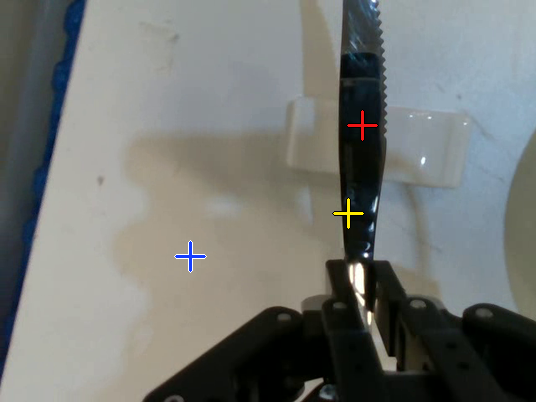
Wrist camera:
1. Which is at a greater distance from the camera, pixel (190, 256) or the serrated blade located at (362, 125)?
Pixel (190, 256).
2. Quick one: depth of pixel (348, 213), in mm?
Around 180 millimetres.
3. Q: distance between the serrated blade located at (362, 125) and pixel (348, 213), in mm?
Around 31 millimetres.
